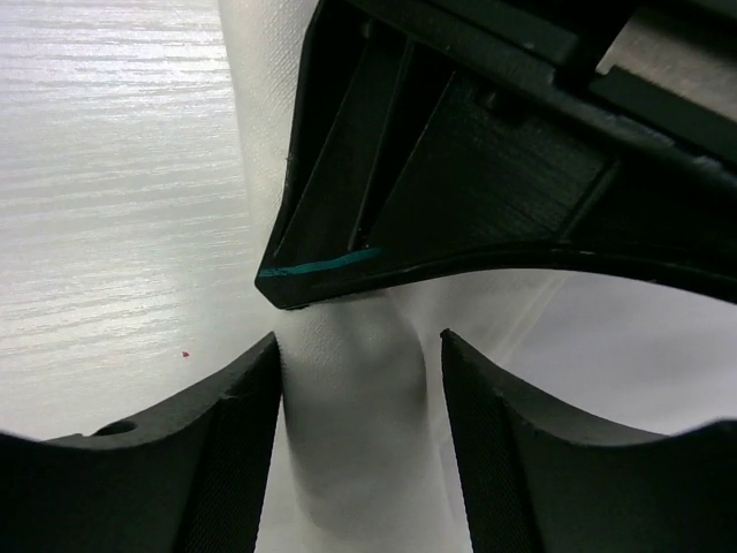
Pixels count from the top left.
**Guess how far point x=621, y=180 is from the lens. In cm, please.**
The z-distance from the camera to point x=621, y=180 is 6.5cm.

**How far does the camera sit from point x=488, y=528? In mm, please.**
From the lens, point x=488, y=528 is about 94mm away.

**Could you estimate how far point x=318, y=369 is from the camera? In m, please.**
The distance between the lens and point x=318, y=369 is 0.152m.

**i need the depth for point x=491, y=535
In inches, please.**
Point x=491, y=535 is at a depth of 3.6in.

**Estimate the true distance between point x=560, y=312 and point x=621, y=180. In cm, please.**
Measured in 3D, the distance from point x=560, y=312 to point x=621, y=180 is 13.0cm.

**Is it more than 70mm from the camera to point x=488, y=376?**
Yes.

